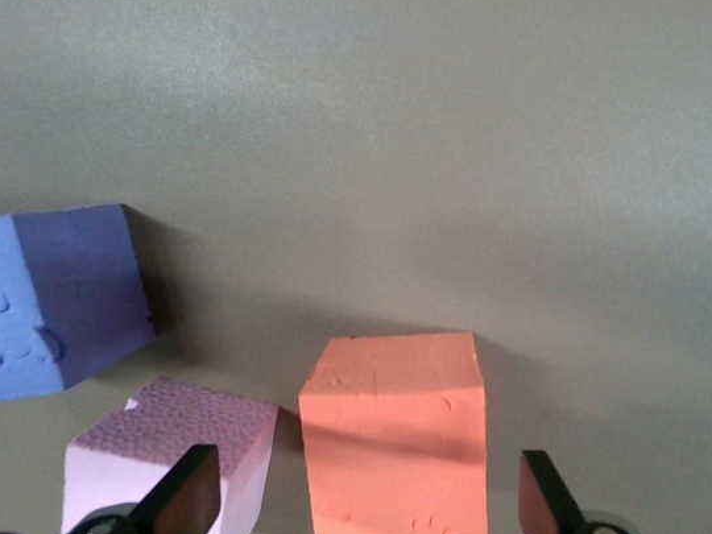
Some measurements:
To swap the pink block at (115, 462) and the orange block at (393, 405), which way should someone at the camera slide the pink block at (115, 462), right or left? right
If you convert top-origin pixel y to y-up coordinates using y' = height - y, which has the smaller y', the orange block at (393, 405) or the light blue cube at (62, 306)? the orange block
Suppose someone mistakenly exchanged the positions of the orange block at (393, 405) and the pink block at (115, 462). Would the orange block at (393, 405) end up on the left or right of the pink block at (115, 462) from this camera's view? left
If y counts upward from the bottom of the image, does max(y of the orange block at (393, 405), y of the light blue cube at (62, 306)) equal the y of the orange block at (393, 405)? no
To centre the light blue cube at (62, 306) by extending the frame, which side should I extend, left or right? left
